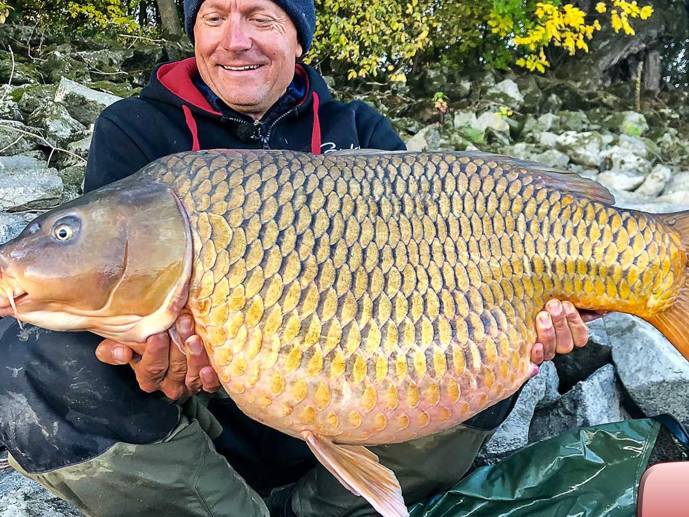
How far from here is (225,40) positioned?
5.28 feet

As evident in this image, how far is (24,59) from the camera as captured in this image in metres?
6.07

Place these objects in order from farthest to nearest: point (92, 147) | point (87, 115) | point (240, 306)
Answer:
1. point (87, 115)
2. point (92, 147)
3. point (240, 306)

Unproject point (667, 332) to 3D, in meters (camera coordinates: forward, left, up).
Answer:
(1.22, -0.56, -0.13)

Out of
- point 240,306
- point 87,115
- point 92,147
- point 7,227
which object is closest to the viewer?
point 240,306

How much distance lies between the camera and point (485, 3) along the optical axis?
19.9 feet

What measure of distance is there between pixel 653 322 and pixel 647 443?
0.38 metres

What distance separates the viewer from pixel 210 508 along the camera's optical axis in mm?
1359

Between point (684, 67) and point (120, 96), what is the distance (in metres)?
4.86

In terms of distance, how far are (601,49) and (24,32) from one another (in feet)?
17.1

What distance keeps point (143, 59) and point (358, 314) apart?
19.7 ft

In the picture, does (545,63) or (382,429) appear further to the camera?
(545,63)

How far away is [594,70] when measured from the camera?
20.3 feet

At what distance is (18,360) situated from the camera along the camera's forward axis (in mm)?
1226

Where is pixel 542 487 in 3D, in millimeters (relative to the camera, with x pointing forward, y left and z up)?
(1497, -417, -482)

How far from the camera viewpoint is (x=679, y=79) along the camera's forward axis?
6.45 metres

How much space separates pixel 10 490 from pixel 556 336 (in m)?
1.23

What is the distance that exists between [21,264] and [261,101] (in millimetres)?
738

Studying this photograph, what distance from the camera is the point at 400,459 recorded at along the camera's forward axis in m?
1.48

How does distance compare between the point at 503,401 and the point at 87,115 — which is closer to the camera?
the point at 503,401

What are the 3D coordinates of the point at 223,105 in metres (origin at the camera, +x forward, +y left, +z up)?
(1.65, 0.27, 0.34)

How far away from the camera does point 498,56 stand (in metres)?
6.21

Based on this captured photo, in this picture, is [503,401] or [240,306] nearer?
[240,306]
